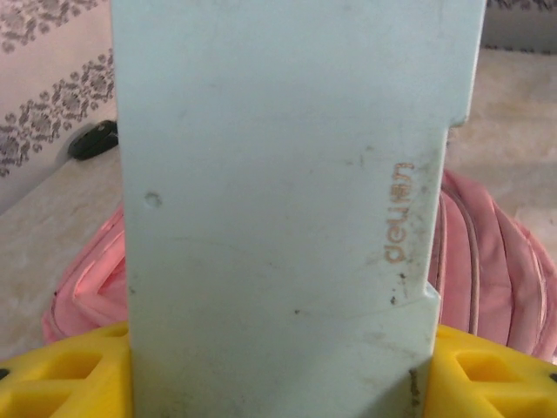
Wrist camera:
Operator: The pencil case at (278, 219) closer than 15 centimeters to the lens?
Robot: Yes.
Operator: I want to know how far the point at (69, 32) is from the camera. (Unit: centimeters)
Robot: 53.1 centimeters.
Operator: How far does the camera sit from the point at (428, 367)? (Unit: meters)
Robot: 0.066 meters.
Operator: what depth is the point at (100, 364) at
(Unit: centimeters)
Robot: 6.6 centimeters.
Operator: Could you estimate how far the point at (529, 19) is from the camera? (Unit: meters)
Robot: 0.595 meters.
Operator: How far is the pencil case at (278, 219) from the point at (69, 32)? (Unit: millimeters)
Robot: 633 millimeters.
